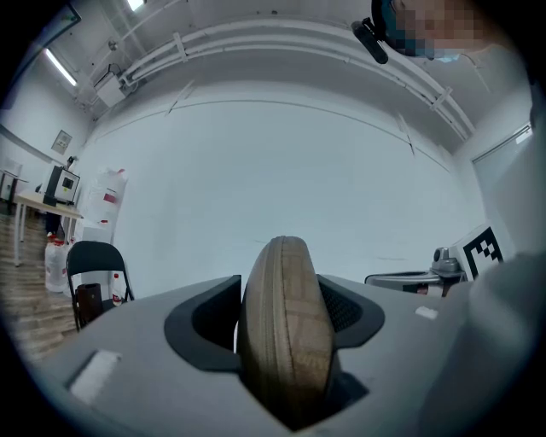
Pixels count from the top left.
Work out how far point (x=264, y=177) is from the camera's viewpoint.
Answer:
702 millimeters
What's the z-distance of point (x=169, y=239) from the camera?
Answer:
632 millimeters
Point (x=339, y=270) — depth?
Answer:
609 millimeters
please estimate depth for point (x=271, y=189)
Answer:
689 millimeters
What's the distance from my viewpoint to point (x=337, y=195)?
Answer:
686 millimeters
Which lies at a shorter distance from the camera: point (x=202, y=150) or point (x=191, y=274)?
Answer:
point (x=191, y=274)
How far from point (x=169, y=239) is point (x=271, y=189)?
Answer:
672 millimeters
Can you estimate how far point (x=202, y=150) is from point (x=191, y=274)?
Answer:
775 millimeters
